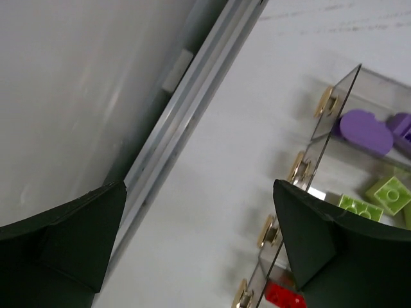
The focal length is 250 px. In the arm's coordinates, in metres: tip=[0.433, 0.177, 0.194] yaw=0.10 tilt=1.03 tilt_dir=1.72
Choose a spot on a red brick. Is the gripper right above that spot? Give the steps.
Red brick: pixel (285, 296)
Where the gripper would land: (213, 188)
Error right in the image ≈ 0.083 m
Error up in the image ≈ -0.124 m
Image right, in the arm's axes = (cos(yaw), sin(yaw)) = (cos(0.10), sin(0.10)) = (0.995, 0.100)
Image up, in the arm's axes = (-sin(yaw), cos(yaw)) = (-0.100, 0.995)
Move = error right × image right + error up × image up = 0.083 × (0.995, 0.100) + (-0.124) × (-0.100, 0.995) = (0.095, -0.115) m
Target = tip + move = (0.433, 0.177) + (0.095, -0.115) = (0.528, 0.062) m
Length of the move = √(0.095² + (-0.115)²) = 0.149 m
Lined up (within 0.02 m)? 0.149 ≥ 0.02, so no
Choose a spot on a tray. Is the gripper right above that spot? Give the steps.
Tray: pixel (335, 121)
Where the gripper would land: (213, 188)
Error right in the image ≈ 0.129 m
Error up in the image ≈ 0.066 m
Image right, in the arm's axes = (cos(yaw), sin(yaw)) = (cos(0.10), sin(0.10)) = (0.995, 0.100)
Image up, in the arm's axes = (-sin(yaw), cos(yaw)) = (-0.100, 0.995)
Move = error right × image right + error up × image up = 0.129 × (0.995, 0.100) + 0.066 × (-0.100, 0.995) = (0.122, 0.079) m
Target = tip + move = (0.433, 0.177) + (0.122, 0.079) = (0.555, 0.256) m
Length of the move = √(0.122² + 0.079²) = 0.145 m
Lined up (within 0.02 m)? 0.145 ≥ 0.02, so no
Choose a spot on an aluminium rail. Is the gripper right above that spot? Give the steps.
Aluminium rail: pixel (192, 97)
Where the gripper would land: (213, 188)
Error right in the image ≈ -0.030 m
Error up in the image ≈ 0.127 m
Image right, in the arm's axes = (cos(yaw), sin(yaw)) = (cos(0.10), sin(0.10)) = (0.995, 0.100)
Image up, in the arm's axes = (-sin(yaw), cos(yaw)) = (-0.100, 0.995)
Move = error right × image right + error up × image up = -0.030 × (0.995, 0.100) + 0.127 × (-0.100, 0.995) = (-0.043, 0.123) m
Target = tip + move = (0.433, 0.177) + (-0.043, 0.123) = (0.390, 0.300) m
Length of the move = √((-0.043)² + 0.123²) = 0.130 m
Lined up (within 0.02 m)? 0.130 ≥ 0.02, so no
